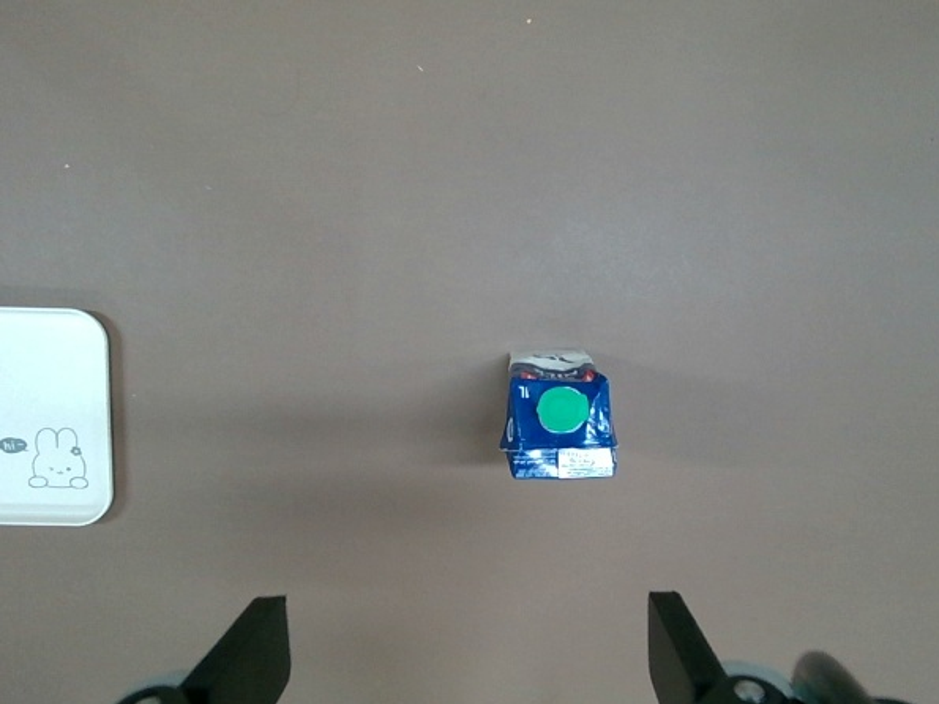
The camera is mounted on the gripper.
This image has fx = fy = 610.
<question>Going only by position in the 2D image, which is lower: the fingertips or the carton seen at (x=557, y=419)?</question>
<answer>the fingertips</answer>
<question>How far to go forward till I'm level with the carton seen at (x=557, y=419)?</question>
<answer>~26.4 centimetres</answer>
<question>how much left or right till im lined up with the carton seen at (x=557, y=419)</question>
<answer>4.7 centimetres right</answer>
